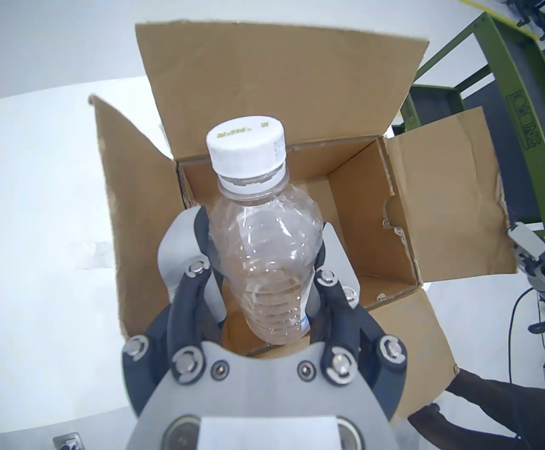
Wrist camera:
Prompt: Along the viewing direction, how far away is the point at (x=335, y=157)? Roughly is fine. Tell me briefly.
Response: Maybe 14 inches.

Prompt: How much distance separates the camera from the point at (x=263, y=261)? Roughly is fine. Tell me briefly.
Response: Looks like 4 inches.

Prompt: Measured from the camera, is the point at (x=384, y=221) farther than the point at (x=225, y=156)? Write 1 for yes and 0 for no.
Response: 1

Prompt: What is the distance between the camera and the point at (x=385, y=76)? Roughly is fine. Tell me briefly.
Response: About 9 inches from the camera.

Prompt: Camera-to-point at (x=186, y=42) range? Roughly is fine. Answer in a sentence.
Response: The camera is 6 inches from the point at (x=186, y=42).

